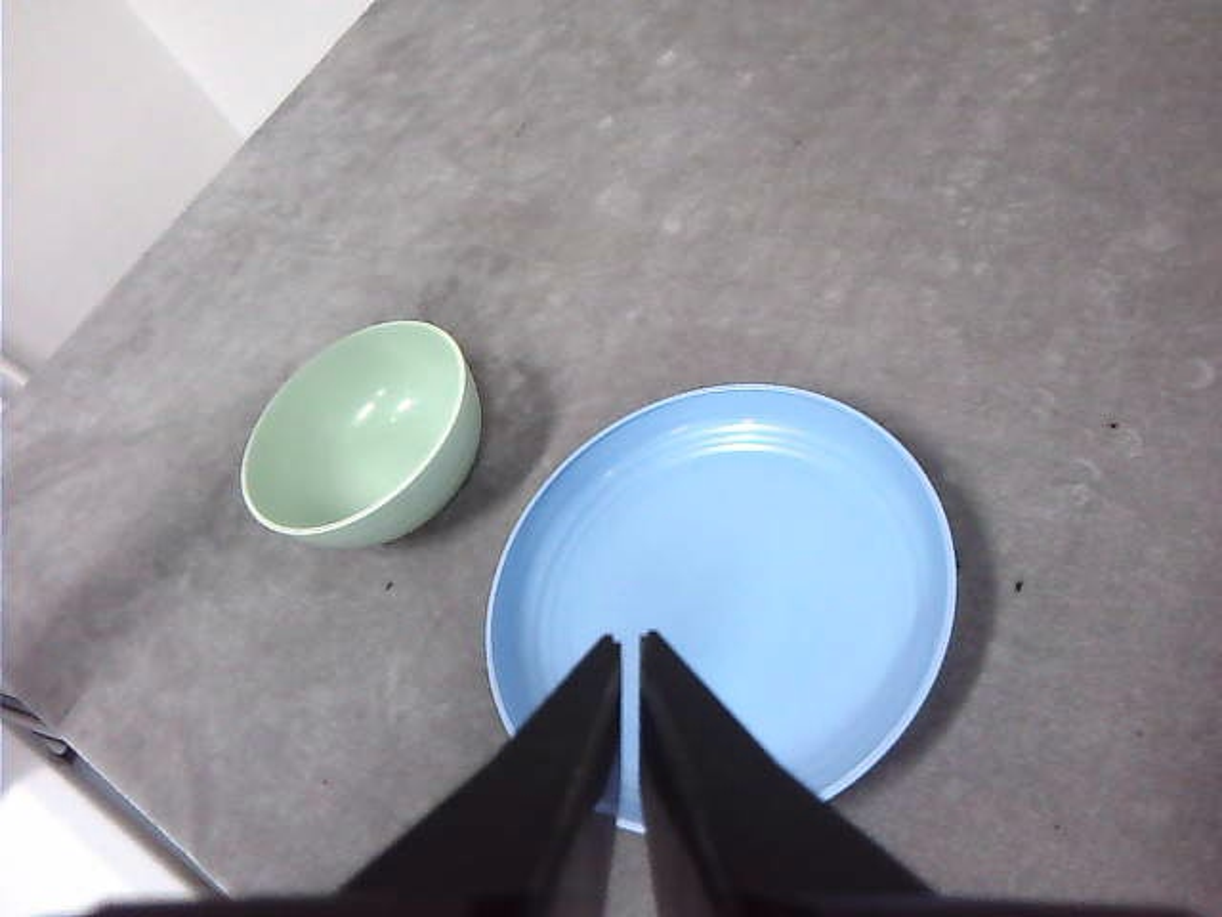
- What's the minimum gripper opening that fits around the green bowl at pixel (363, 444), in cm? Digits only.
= 13.5
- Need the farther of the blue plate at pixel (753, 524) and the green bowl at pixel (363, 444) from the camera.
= green bowl
